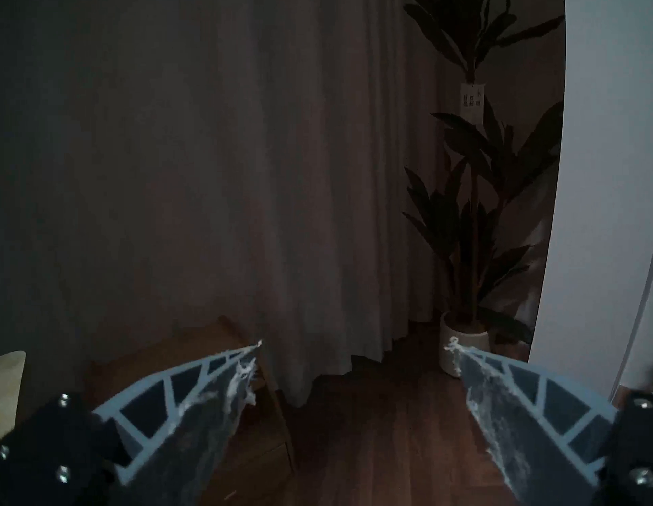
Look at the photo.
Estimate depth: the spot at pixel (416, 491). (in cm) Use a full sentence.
Measured from the camera, the spot at pixel (416, 491) is 82.5 cm away.
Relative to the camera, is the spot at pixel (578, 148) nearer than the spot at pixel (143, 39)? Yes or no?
yes
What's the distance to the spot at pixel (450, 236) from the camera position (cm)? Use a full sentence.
In this image, the depth of the spot at pixel (450, 236) is roughly 113.0 cm.
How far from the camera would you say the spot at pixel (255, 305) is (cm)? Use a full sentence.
From where the picture was taken, the spot at pixel (255, 305) is about 108.7 cm away.
